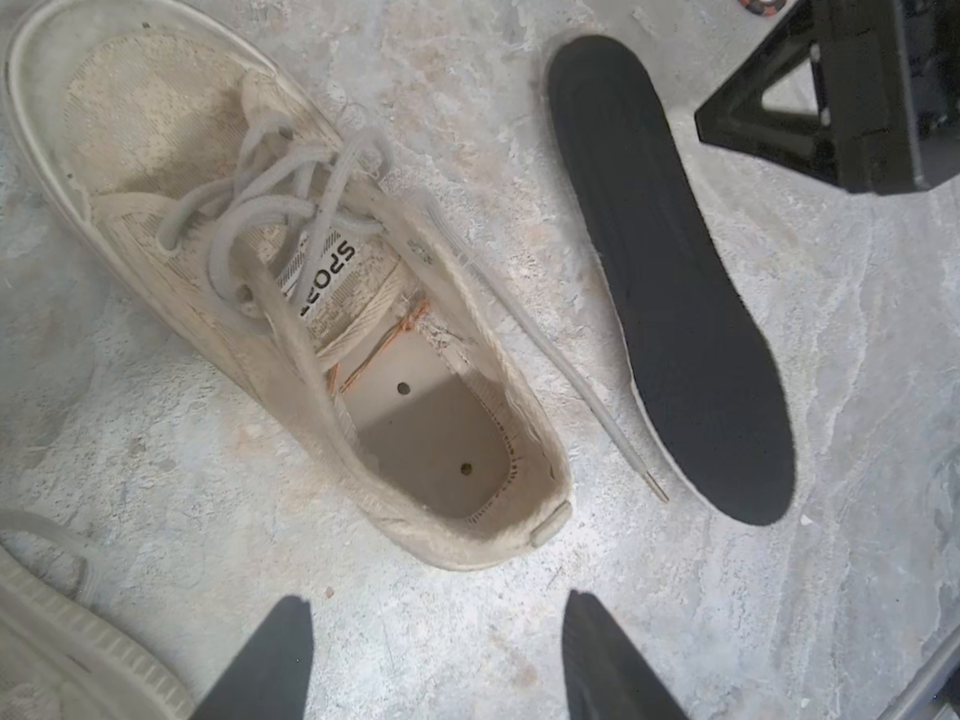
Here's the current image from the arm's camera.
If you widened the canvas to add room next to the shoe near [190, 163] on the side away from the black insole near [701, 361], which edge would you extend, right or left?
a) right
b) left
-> b
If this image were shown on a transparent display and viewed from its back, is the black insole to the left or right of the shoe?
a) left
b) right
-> a
